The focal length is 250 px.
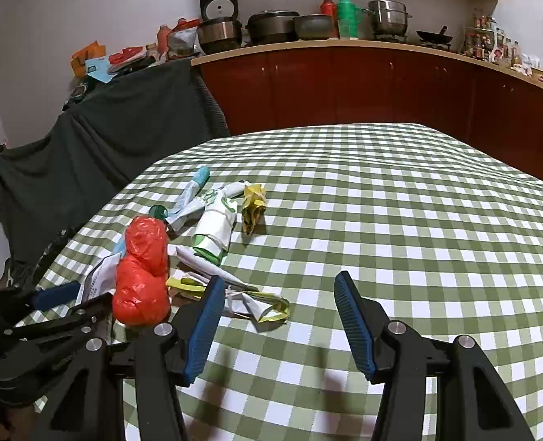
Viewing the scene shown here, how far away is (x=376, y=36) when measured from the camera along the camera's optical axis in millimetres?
1274

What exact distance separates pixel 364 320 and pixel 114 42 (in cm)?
223.4

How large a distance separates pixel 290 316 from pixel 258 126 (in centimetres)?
129.6

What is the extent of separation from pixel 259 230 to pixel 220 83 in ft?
3.898

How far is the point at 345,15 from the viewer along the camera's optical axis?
1115mm

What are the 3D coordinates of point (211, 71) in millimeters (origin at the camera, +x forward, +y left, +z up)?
(1104, 315, 772)

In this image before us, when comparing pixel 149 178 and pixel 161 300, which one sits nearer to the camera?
pixel 161 300

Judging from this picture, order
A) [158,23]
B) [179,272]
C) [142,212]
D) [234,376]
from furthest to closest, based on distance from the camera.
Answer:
[158,23], [142,212], [179,272], [234,376]

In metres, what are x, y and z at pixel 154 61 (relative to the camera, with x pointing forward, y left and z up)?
(1.128, 0.696, 0.925)

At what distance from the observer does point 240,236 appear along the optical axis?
240 mm

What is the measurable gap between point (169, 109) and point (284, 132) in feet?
3.277

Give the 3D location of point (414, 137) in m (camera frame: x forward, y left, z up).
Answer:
(0.418, -0.284, 0.165)

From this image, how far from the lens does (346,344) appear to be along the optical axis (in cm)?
14.3

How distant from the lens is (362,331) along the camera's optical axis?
0.247 feet

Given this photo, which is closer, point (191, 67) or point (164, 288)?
point (164, 288)

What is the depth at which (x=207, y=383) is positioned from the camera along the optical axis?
0.436ft

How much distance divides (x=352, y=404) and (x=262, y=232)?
170mm

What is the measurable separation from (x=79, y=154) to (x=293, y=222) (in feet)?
5.346

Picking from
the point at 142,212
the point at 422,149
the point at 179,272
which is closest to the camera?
the point at 179,272

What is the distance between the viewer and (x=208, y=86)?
1152mm

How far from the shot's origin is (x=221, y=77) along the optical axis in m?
1.130

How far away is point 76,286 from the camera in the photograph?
0.569 ft

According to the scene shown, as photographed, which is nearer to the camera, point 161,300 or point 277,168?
point 161,300
